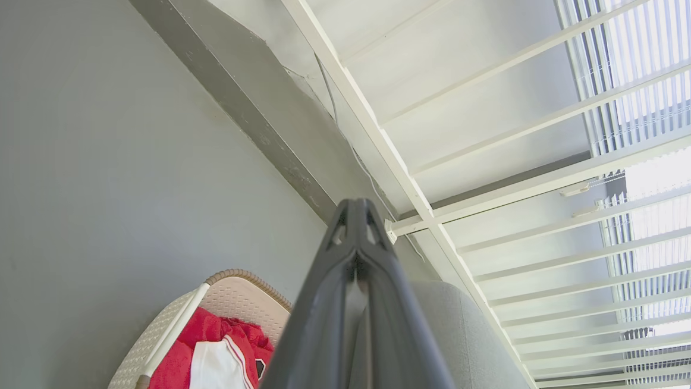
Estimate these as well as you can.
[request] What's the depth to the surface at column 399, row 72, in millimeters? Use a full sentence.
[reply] From where the picture was taken, the surface at column 399, row 72 is about 934 millimeters away.
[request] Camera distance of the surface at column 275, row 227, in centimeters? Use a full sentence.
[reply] The range from the camera to the surface at column 275, row 227 is 69.5 centimeters.
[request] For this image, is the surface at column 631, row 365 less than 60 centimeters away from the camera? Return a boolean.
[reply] False
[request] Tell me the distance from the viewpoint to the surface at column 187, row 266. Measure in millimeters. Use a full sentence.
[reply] The camera sees the surface at column 187, row 266 at a depth of 484 millimeters.
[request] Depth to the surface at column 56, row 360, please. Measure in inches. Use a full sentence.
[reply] The distance from the camera to the surface at column 56, row 360 is 12.2 inches.
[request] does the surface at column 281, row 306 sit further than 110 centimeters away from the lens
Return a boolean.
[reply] False
